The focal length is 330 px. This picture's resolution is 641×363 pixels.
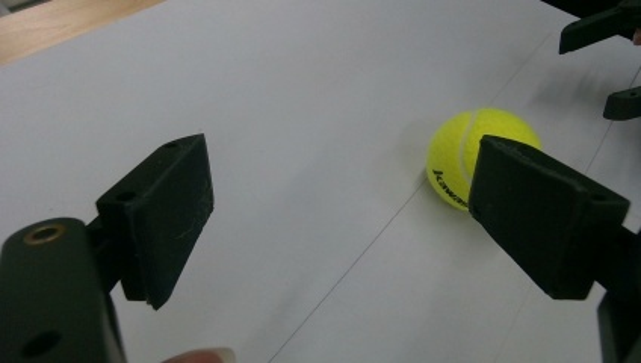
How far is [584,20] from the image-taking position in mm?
274

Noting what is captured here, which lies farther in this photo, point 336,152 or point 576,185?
point 336,152

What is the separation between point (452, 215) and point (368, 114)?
0.341 ft

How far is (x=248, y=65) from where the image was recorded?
0.284 m

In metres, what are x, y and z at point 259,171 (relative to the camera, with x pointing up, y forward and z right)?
(0.007, 0.228, -0.042)

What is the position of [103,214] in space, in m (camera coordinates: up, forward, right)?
(-0.007, 0.067, -0.044)

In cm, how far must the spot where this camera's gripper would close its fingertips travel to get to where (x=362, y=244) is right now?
11.2

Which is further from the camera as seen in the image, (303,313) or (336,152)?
(336,152)

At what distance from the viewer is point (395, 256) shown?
0.207m

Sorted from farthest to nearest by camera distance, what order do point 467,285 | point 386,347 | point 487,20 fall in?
point 487,20 → point 467,285 → point 386,347

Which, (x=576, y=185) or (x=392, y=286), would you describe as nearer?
(x=576, y=185)

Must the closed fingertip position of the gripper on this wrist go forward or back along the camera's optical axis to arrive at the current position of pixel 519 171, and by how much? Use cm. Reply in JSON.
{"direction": "back", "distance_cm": 2.6}

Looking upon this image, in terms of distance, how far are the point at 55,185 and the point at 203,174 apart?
6.86 inches

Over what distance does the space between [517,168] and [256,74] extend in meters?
0.240

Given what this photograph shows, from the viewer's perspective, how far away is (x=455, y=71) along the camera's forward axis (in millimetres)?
314

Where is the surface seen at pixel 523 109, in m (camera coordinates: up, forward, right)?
(0.066, 0.298, 0.186)

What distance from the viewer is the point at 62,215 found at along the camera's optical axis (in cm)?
19.7

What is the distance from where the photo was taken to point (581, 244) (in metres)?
0.068

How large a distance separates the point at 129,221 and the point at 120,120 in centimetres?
21.0

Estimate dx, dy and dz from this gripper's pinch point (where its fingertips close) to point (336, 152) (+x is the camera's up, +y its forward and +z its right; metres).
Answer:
(0.017, 0.137, 0.007)

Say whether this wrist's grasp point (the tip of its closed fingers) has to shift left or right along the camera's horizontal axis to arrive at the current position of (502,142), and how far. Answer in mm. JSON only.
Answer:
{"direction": "right", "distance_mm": 46}

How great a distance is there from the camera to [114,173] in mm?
215

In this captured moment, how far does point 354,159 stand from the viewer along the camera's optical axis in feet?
0.800

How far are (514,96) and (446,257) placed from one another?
0.626 ft

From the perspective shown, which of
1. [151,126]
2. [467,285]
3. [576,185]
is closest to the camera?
[576,185]

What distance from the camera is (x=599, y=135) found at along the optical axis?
290mm
